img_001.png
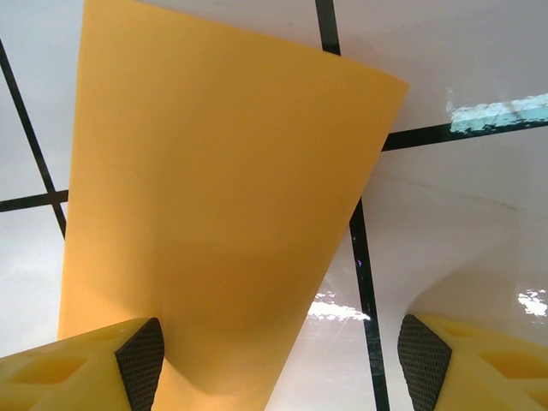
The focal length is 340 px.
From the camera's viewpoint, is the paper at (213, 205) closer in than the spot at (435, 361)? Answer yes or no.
No.
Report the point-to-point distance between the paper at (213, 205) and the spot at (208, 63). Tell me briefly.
It comes to 1.5 inches.
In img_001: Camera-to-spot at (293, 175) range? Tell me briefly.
Somewhere near 3.4 inches.
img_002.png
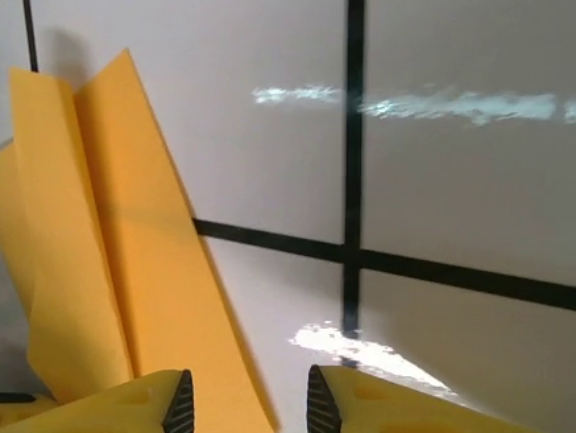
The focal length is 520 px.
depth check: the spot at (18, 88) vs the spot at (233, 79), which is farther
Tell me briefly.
The spot at (18, 88) is deeper.
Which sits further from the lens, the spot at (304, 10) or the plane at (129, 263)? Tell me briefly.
The plane at (129, 263), I'd say.
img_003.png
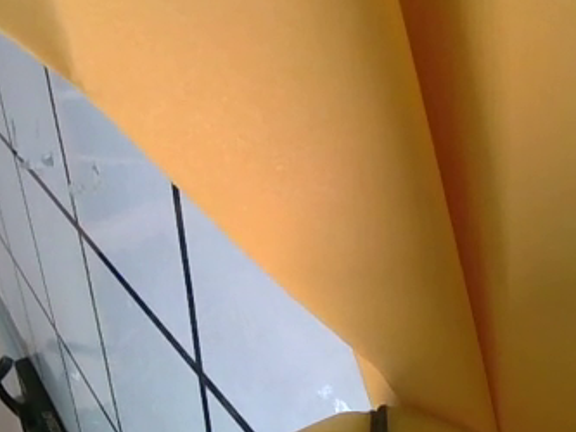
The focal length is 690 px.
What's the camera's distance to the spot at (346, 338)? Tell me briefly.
It's about 3.7 inches away.
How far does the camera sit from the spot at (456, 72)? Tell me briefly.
Looks like 2.5 inches.
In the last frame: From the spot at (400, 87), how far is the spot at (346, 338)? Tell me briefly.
The distance is about 1.5 inches.
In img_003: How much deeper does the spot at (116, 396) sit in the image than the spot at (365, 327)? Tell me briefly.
Around 7.4 inches deeper.
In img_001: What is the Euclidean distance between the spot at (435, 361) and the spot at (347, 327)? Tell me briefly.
It comes to 1.1 inches.
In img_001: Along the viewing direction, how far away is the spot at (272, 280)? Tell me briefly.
I'd say 3.8 inches.
